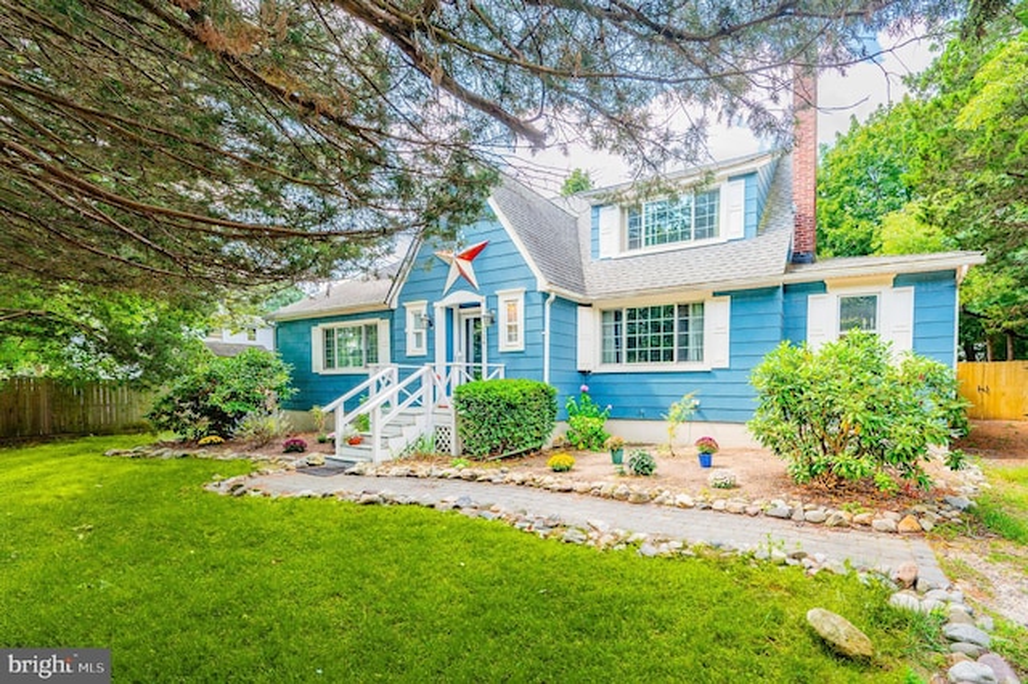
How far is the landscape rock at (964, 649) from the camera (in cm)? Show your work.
Opposite edges: (949, 645), (981, 653)
Actual size ≈ 17.1 cm
Size in pixels = √((981 - 949)² + (653 - 645)²) = 33 px
Focal length ≈ 450 px
Depth = focal length · actual size / size in pixels = 450 · 17.1 / 33 = 233.2 cm
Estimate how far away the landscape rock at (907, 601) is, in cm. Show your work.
Opposite edges: (889, 598), (925, 607)
Actual size ≈ 23.2 cm
Size in pixels = √((925 - 889)² + (607 - 598)²) = 37 px
Depth = focal length · actual size / size in pixels = 450 · 23.2 / 37 = 282.2 cm
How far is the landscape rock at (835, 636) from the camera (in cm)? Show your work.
Opposite edges: (809, 609), (870, 658)
Actual size ≈ 41.8 cm
Size in pixels = √((870 - 809)² + (658 - 609)²) = 78 px
Depth = focal length · actual size / size in pixels = 450 · 41.8 / 78 = 241.2 cm
